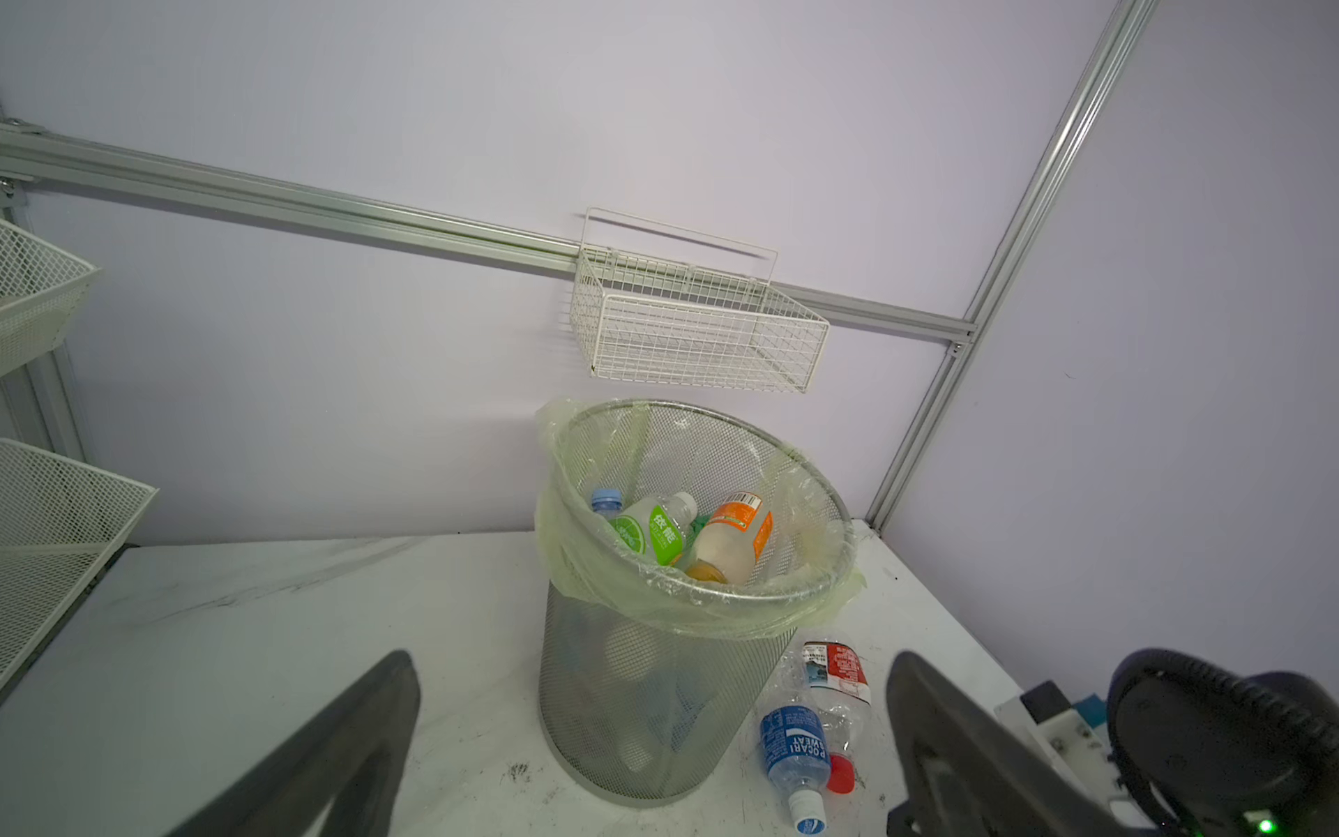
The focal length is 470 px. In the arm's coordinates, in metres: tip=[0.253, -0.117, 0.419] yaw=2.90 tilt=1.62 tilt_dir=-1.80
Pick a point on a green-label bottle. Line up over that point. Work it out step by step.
Green-label bottle: pixel (653, 537)
Spot straight below the gripper: below the picture
Gap right in the picture ≈ 0.036 m
Gap up in the picture ≈ 0.269 m
Picture right, in the arm's axes = (cos(yaw), sin(yaw)) = (cos(2.90), sin(2.90)) = (-0.971, 0.239)
Picture up, in the arm's axes = (-sin(yaw), cos(yaw)) = (-0.239, -0.971)
Move = gap right × picture right + gap up × picture up = 0.036 × (-0.971, 0.239) + 0.269 × (-0.239, -0.971) = (-0.099, -0.253) m
Target = tip + move = (0.253, -0.117) + (-0.099, -0.253) = (0.154, -0.370) m
Distance to move = √((-0.099)² + (-0.253)²) = 0.272 m
Lined up before the move (within 0.02 m)? 0.272 ≥ 0.02, so no
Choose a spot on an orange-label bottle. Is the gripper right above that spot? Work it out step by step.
Orange-label bottle: pixel (738, 534)
Spot straight below the gripper: below the picture
Gap right in the picture ≈ 0.113 m
Gap up in the picture ≈ 0.283 m
Picture right, in the arm's axes = (cos(yaw), sin(yaw)) = (cos(2.90), sin(2.90)) = (-0.971, 0.239)
Picture up, in the arm's axes = (-sin(yaw), cos(yaw)) = (-0.239, -0.971)
Move = gap right × picture right + gap up × picture up = 0.113 × (-0.971, 0.239) + 0.283 × (-0.239, -0.971) = (-0.177, -0.248) m
Target = tip + move = (0.253, -0.117) + (-0.177, -0.248) = (0.076, -0.365) m
Distance to move = √((-0.177)² + (-0.248)²) = 0.305 m
Lined up (within 0.02 m)? 0.305 ≥ 0.02, so no
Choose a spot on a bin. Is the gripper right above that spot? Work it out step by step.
Bin: pixel (636, 715)
Spot straight below the gripper: below the picture
Gap right in the picture ≈ 0.049 m
Gap up in the picture ≈ 0.193 m
Picture right, in the arm's axes = (cos(yaw), sin(yaw)) = (cos(2.90), sin(2.90)) = (-0.971, 0.239)
Picture up, in the arm's axes = (-sin(yaw), cos(yaw)) = (-0.239, -0.971)
Move = gap right × picture right + gap up × picture up = 0.049 × (-0.971, 0.239) + 0.193 × (-0.239, -0.971) = (-0.094, -0.176) m
Target = tip + move = (0.253, -0.117) + (-0.094, -0.176) = (0.159, -0.293) m
Distance to move = √((-0.094)² + (-0.176)²) = 0.200 m
Lined up (within 0.02 m)? 0.200 ≥ 0.02, so no
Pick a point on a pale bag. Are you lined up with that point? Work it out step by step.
Pale bag: pixel (573, 550)
Spot straight below the gripper: below the picture
Gap right in the picture ≈ -0.027 m
Gap up in the picture ≈ 0.203 m
Picture right, in the arm's axes = (cos(yaw), sin(yaw)) = (cos(2.90), sin(2.90)) = (-0.971, 0.239)
Picture up, in the arm's axes = (-sin(yaw), cos(yaw)) = (-0.239, -0.971)
Move = gap right × picture right + gap up × picture up = -0.027 × (-0.971, 0.239) + 0.203 × (-0.239, -0.971) = (-0.022, -0.204) m
Target = tip + move = (0.253, -0.117) + (-0.022, -0.204) = (0.231, -0.321) m
Distance to move = √((-0.022)² + (-0.204)²) = 0.205 m
Lined up (within 0.02 m)? 0.205 ≥ 0.02, so no
